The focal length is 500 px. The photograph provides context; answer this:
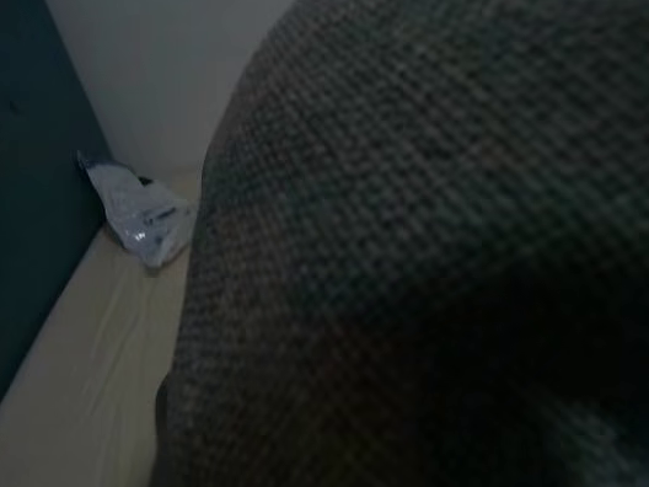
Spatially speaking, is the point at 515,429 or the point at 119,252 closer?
the point at 515,429

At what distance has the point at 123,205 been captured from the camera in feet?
2.683

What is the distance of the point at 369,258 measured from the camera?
0.209 feet

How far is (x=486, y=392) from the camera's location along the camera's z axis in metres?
0.063

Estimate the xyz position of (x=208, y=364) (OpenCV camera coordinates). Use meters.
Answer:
(-0.018, 0.019, 0.079)

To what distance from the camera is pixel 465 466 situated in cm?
6.4

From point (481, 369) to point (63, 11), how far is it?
2.952 ft

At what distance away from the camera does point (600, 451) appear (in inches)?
2.43

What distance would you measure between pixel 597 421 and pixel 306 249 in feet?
0.141

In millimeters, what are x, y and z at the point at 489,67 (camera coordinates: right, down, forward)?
(21, -22, 63)

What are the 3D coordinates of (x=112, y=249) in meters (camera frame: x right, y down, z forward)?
(-0.324, 0.008, 0.767)

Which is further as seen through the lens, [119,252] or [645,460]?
[119,252]

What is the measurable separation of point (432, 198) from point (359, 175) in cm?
1.1

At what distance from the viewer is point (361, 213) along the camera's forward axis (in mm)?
66

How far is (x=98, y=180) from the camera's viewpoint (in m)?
0.808

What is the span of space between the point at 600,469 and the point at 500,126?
0.147ft

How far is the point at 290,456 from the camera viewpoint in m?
0.069

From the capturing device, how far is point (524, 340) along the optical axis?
0.060 metres

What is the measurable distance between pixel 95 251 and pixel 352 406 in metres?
0.798
